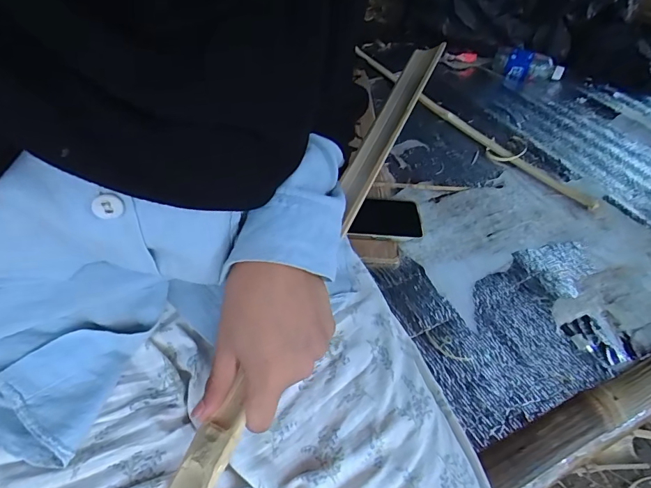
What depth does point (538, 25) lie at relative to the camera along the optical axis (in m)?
0.96

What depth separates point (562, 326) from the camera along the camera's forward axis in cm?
54.4

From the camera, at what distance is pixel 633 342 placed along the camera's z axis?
532mm

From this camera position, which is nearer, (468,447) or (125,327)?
(125,327)

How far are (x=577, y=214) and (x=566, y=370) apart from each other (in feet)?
0.92

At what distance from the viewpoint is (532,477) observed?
403 millimetres

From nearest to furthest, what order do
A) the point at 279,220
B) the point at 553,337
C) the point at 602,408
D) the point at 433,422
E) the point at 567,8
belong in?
the point at 279,220 < the point at 433,422 < the point at 602,408 < the point at 553,337 < the point at 567,8

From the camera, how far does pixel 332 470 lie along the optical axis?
0.30 meters

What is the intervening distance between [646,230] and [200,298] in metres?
0.67

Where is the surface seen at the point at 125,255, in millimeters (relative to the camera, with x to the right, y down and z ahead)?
(-122, 7, 259)

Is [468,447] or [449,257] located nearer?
[468,447]

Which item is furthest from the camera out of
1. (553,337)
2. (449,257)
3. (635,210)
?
(635,210)

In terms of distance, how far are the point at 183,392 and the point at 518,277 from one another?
46.5 cm

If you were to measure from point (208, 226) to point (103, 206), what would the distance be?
0.06 m

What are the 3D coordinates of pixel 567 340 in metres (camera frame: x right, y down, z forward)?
(0.300, 0.120, 0.528)

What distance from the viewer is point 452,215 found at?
67.8 cm

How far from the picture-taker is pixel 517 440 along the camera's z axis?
1.387ft

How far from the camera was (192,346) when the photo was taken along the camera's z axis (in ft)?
1.09

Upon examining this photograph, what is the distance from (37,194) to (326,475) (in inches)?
9.91

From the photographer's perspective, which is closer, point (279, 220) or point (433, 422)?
point (279, 220)

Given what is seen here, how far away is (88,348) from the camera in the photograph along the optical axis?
307 mm

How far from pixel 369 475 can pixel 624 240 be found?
22.29 inches

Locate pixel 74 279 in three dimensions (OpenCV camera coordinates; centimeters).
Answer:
(-16.9, 2.4, 28.7)
